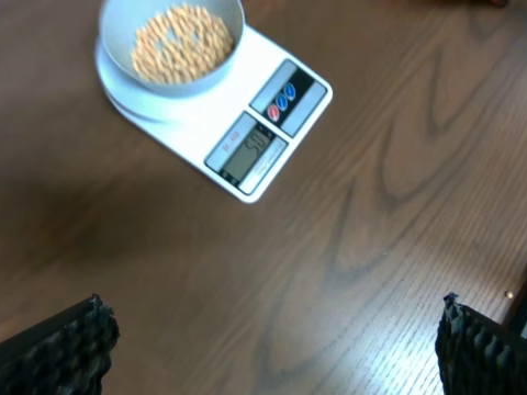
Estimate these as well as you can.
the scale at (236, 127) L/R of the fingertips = left
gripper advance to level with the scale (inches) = 11
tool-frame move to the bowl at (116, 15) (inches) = 5 to the left / 3 up / 11 forward
